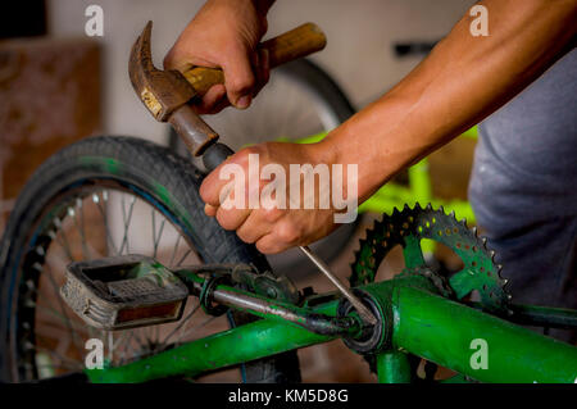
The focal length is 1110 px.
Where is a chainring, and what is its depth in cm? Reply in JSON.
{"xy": [414, 259], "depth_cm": 126.9}
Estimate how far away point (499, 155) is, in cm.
156.4
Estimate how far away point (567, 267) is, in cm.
161.5
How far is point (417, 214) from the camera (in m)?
1.256
